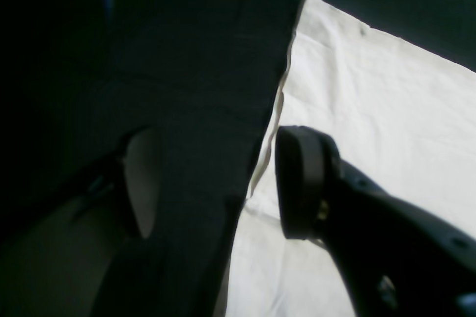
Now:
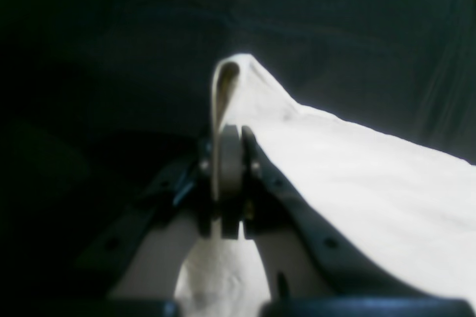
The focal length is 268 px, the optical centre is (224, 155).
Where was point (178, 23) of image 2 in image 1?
out of view
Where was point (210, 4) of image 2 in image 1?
out of view
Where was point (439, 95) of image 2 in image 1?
out of view
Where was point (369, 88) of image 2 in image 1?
[463, 17]
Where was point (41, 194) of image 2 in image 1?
[213, 13]
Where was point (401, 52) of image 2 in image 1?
out of view
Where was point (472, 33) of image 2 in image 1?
out of view
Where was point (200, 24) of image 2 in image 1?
out of view
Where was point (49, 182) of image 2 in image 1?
[220, 7]
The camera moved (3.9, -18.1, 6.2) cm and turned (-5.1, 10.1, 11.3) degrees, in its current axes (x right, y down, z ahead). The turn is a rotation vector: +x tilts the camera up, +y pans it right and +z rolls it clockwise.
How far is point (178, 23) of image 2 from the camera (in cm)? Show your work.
In image 1: out of view, so can't triangulate
Depth by eye ≈ 22.0 cm
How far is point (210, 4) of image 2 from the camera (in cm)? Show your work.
In image 1: out of view, so can't triangulate
Depth by eye ≈ 23.0 cm
